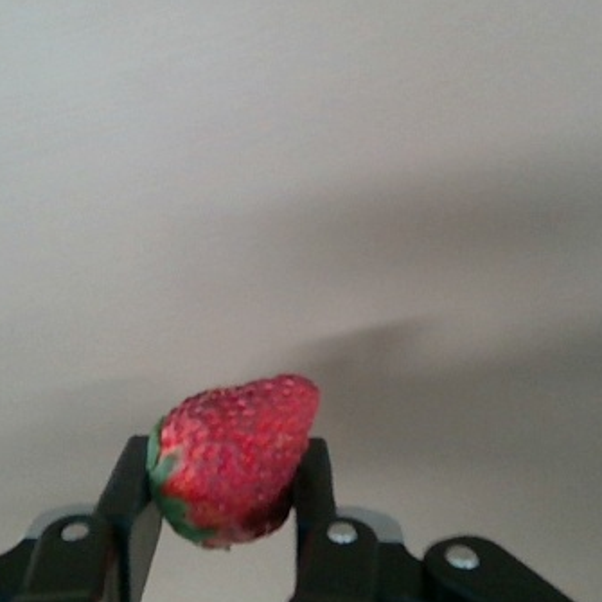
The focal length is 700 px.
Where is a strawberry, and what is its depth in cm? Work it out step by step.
Position in the image: (225, 451)
Edge pixels: (151, 482), (304, 450)
Apparent size = √((304 - 151)² + (482 - 450)²) = 156 px
Physical size ≈ 3.2 cm
Distance = focal length × physical size / apparent size = 700 × 3.2 / 156 = 14.4 cm
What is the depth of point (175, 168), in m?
0.222
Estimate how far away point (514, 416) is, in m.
0.224
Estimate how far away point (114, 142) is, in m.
0.223
